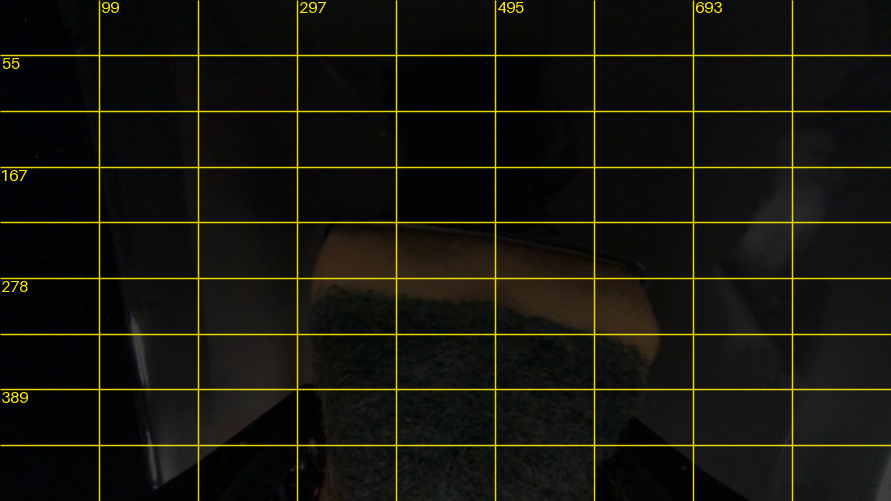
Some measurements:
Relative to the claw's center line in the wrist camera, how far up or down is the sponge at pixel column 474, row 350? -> up: 29 mm
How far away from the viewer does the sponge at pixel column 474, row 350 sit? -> 68 mm
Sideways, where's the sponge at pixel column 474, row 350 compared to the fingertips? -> right: 5 mm
